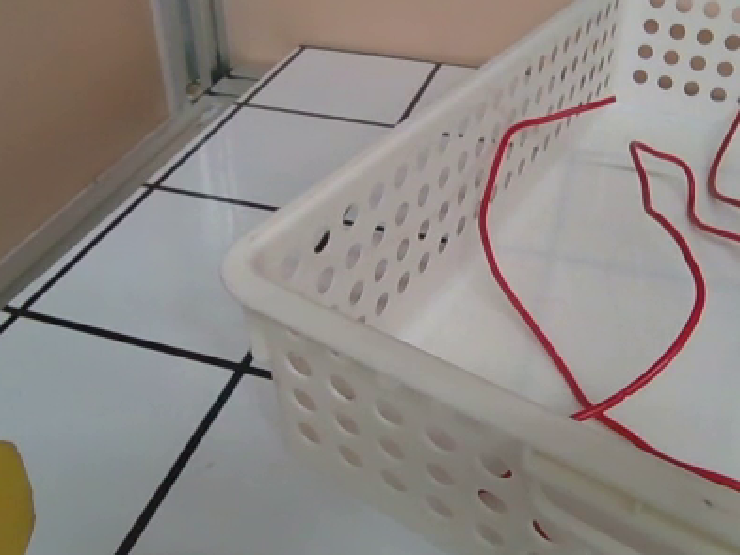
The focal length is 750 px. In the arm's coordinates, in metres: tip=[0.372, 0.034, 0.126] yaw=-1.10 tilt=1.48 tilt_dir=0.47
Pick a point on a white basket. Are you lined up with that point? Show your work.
White basket: at (417, 390)
Where the gripper would land if lowered vertically: below the image
Gap right in the image ≈ 0.006 m
Gap up in the image ≈ 0.055 m
Image right, in the arm's axes = (cos(yaw), sin(yaw)) = (cos(-1.10), sin(-1.10)) = (0.454, -0.891)
Image up, in the arm's axes = (-sin(yaw), cos(yaw)) = (0.891, 0.454)
Move = gap right * image right + gap up * image up = 0.006 * (0.454, -0.891) + 0.055 * (0.891, 0.454) = (0.052, 0.020) m
Target = tip + move = (0.372, 0.034) + (0.052, 0.020) = (0.424, 0.054) m
Distance to move = sqrt(0.052^2 + 0.020^2) = 0.056 m
Lined up (within 0.02 m)? 0.056 >= 0.02, so no
